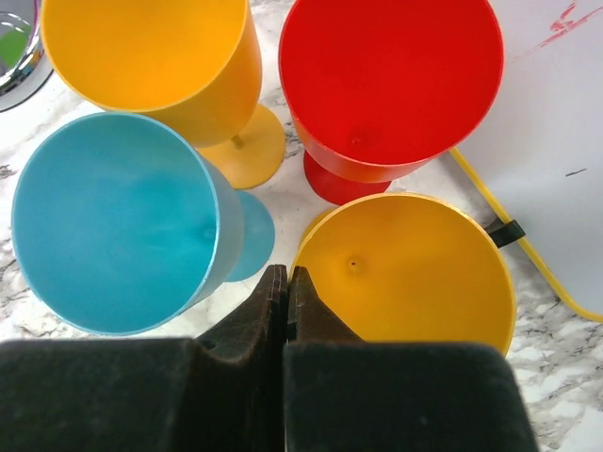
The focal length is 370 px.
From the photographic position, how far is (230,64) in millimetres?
139

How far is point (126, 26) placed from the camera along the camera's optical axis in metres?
0.176

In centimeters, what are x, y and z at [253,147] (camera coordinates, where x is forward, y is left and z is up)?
(30.2, 4.1, 6.7)

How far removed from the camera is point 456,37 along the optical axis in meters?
0.149

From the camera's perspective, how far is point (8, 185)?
317mm

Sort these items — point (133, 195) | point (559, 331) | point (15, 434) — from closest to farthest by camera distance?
1. point (15, 434)
2. point (133, 195)
3. point (559, 331)

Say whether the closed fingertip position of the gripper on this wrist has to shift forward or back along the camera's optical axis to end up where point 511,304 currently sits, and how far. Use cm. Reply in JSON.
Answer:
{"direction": "back", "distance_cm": 1.9}

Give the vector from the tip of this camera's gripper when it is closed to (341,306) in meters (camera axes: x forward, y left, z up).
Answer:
(0.033, -0.024, -0.019)

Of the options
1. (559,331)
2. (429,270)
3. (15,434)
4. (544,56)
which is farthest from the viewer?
(559,331)

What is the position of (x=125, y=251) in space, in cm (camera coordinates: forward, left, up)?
(18.6, 9.0, -1.2)

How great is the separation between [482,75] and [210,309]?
0.814 ft

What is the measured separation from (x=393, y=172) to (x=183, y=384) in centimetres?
12.6

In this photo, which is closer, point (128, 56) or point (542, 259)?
point (128, 56)

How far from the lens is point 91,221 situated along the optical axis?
0.556 ft

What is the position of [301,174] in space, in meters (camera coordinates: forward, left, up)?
(0.303, 0.003, 0.044)

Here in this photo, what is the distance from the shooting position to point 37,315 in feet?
1.007

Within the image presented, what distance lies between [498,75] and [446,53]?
3.2 cm

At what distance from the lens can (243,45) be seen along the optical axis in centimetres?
14.2

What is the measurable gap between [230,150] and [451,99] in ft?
0.630

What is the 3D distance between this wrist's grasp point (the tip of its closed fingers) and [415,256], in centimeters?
6.0

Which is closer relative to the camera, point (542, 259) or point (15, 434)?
point (15, 434)

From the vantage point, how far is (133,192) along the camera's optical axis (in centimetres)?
18.5

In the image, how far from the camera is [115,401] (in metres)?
0.030

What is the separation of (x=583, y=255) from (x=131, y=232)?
280mm

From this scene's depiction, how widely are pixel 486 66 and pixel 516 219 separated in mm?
157

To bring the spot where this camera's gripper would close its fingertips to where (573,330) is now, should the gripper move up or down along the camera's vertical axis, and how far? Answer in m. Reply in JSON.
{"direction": "down", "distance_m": 0.060}

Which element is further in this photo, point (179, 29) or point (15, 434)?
point (179, 29)
